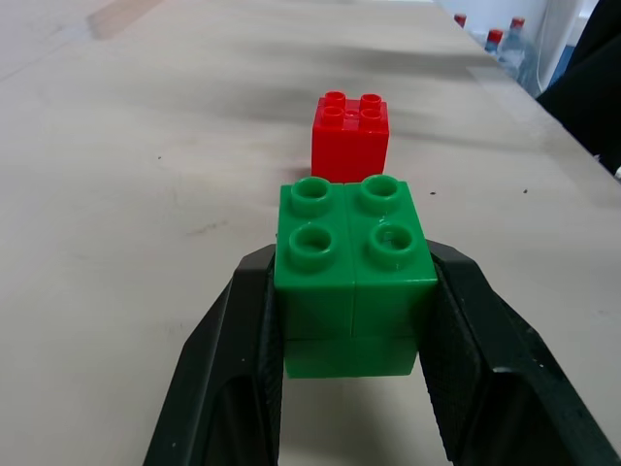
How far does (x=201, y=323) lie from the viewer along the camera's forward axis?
0.224ft

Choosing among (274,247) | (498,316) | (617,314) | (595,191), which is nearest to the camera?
(498,316)

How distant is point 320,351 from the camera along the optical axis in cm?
8.5

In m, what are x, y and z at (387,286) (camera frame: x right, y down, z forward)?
(0.014, 0.010, 0.071)

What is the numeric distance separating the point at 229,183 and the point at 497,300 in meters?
0.140

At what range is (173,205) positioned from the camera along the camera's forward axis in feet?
0.550

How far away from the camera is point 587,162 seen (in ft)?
0.705

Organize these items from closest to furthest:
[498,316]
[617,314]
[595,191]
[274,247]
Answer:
1. [498,316]
2. [274,247]
3. [617,314]
4. [595,191]

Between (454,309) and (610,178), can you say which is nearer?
(454,309)

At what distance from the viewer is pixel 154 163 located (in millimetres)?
191

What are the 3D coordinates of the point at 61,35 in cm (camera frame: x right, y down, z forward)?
(-21.6, -17.3, 32.9)

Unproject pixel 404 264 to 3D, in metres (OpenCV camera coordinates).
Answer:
(0.018, 0.006, 0.073)

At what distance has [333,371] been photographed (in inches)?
3.60

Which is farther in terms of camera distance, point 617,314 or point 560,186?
point 560,186

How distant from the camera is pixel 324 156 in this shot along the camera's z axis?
6.36 inches

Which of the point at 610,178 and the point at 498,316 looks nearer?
the point at 498,316

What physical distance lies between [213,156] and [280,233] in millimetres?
129

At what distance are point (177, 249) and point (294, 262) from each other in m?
0.088

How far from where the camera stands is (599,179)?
20.3 centimetres

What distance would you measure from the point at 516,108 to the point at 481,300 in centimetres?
25.3

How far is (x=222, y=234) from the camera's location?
0.156 m

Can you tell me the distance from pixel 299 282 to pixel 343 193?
2.9cm

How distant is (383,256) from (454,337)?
0.74 inches
